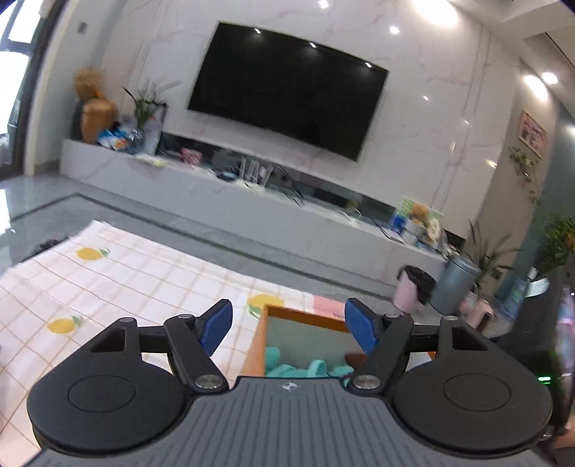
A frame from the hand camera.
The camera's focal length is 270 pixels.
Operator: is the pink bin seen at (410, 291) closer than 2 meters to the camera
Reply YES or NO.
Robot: YES.
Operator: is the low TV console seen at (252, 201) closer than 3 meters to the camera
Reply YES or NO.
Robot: YES.
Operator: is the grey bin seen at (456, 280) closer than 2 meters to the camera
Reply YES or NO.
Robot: YES.
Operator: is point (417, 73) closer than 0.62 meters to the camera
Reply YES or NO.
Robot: NO.
